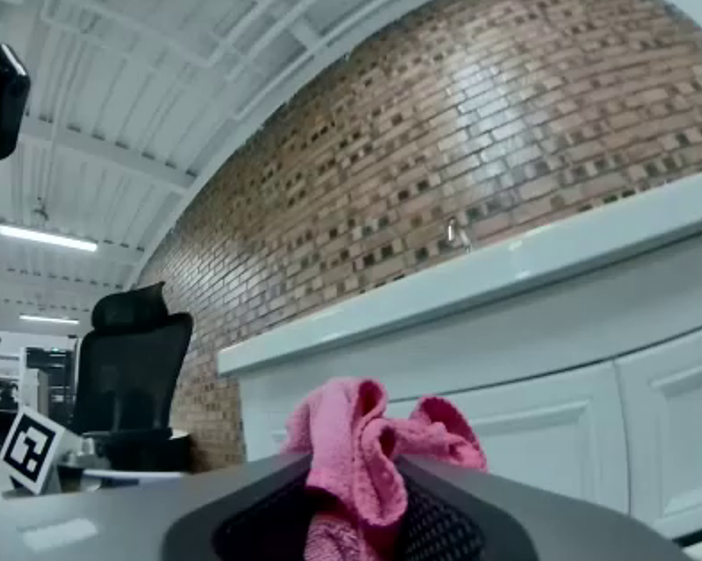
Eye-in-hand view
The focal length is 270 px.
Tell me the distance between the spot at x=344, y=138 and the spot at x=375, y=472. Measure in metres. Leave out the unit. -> 1.36
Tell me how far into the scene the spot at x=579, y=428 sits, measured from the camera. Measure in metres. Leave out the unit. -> 0.21
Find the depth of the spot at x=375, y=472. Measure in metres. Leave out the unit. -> 0.08
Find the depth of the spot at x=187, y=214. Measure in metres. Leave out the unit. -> 2.37
